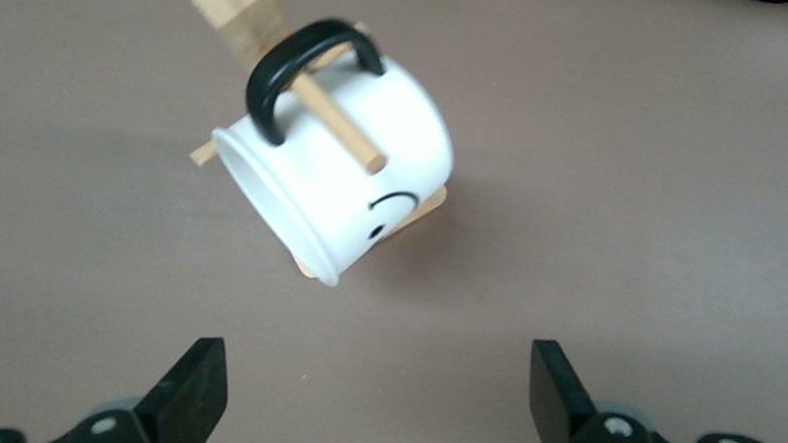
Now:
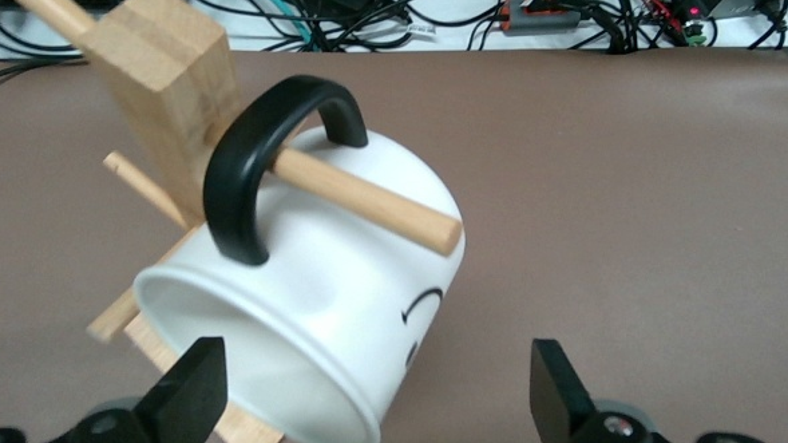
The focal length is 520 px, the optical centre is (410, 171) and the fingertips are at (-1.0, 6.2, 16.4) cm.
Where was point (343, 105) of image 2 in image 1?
[359, 45]
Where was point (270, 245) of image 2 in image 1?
[287, 133]
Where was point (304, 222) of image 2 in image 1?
[313, 123]
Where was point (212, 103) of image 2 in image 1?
[262, 32]
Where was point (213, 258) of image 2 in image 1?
[250, 133]
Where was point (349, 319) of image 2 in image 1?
[326, 196]
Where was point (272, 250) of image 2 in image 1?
[287, 137]
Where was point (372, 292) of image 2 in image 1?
[346, 183]
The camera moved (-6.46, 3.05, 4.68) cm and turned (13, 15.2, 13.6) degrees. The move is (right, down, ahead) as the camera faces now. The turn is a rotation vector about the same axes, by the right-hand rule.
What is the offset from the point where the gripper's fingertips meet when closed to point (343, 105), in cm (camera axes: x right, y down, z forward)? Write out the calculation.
In image 1: (359, 45)
Lens distortion: small
With the camera's turn undone = (359, 45) rotated by (-13, -15.2, -13.6) degrees = (201, 194)
Shift in x = 201 - 343 = -142 px
Pixels from centre = 201 - 410 = -209 px
Depth = (focal length * move right - pixels from centre * move ahead) / shift = (520 * (-6.46) - (-209) * 4.68) / (-142) = (-3359.2 - (-978.12)) / (-142) = -2381.08 / (-142) = 16.8 cm
Right of the camera = (x - centre x) * depth / focal length = (343 - 410) * 16.8 / 520 = -2.2 cm
Down from the camera = (y - centre y) * depth / focal length = (105 - 171) * 16.8 / 520 = -2.1 cm
Offset = (right, down, depth) - fingertips = (-2.2, -2.1, 16.8) - (-1.0, 6.2, 16.4) = (-1.2, -8.3, 0.4) cm
Between the fingers? no
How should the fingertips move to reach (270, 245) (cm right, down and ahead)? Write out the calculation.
In image 1: (287, 133)
Lens distortion: small
With the camera's turn undone = (287, 133) rotated by (-13, -15.2, -13.6) degrees = (133, 306)
Shift in x = 133 - 270 = -137 px
Pixels from centre = 133 - 410 = -277 px
Depth = (focal length * move right - pixels from centre * move ahead) / shift = (520 * (-6.46) - (-277) * 4.68) / (-137) = (-3359.2 - (-1296.36)) / (-137) = -2062.84 / (-137) = 15.1 cm
Right of the camera = (x - centre x) * depth / focal length = (270 - 410) * 15.1 / 520 = -4.1 cm
Down from the camera = (y - centre y) * depth / focal length = (245 - 171) * 15.1 / 520 = 2.1 cm
Offset = (right, down, depth) - fingertips = (-4.1, 2.1, 15.1) - (-1.0, 6.2, 16.4) = (-3.1, -4.1, -1.3) cm
Between the fingers? no
